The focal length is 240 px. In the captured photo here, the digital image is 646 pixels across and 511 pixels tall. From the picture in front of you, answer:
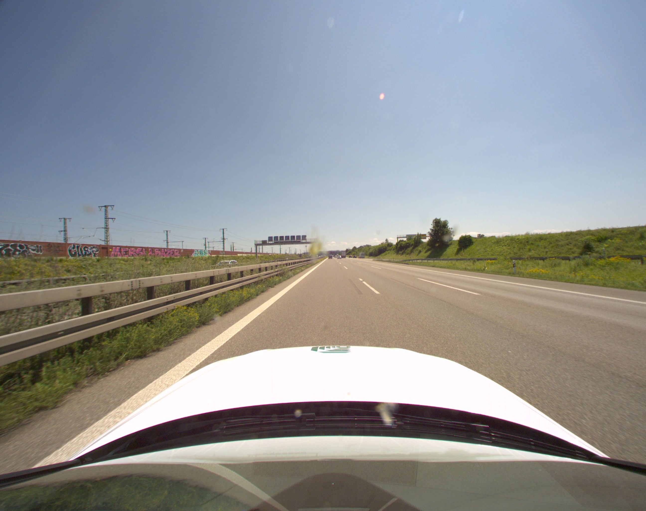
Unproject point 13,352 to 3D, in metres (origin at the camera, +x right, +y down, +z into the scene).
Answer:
(-3.38, 1.05, 2.61)

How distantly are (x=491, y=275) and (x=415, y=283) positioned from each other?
8.11 metres

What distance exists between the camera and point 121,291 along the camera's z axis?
4405 millimetres

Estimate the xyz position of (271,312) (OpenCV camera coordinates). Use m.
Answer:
(-1.50, 1.54, 6.50)

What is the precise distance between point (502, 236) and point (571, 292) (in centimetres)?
4423

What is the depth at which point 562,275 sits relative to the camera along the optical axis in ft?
45.0

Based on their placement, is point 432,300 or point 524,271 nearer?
point 432,300

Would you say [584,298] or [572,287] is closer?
[584,298]

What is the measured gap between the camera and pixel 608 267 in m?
14.9

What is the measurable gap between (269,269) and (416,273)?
37.5 ft

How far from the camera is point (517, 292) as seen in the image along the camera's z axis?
9.50 m

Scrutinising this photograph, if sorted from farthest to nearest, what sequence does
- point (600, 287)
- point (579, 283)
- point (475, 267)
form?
point (475, 267) > point (579, 283) > point (600, 287)

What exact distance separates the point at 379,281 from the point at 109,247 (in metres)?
48.7

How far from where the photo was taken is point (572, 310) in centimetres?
633

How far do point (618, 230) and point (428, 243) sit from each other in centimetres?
4262

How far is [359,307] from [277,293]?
4080mm

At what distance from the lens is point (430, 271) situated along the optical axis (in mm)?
22009

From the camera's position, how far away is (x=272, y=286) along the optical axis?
475 inches

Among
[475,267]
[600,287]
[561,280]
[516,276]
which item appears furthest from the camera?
[475,267]

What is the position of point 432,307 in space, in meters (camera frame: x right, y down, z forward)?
(2.98, 1.49, 6.84)

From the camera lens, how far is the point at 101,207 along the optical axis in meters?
50.9

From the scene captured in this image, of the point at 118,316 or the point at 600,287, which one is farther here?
the point at 600,287

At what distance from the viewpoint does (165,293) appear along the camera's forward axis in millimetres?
5866
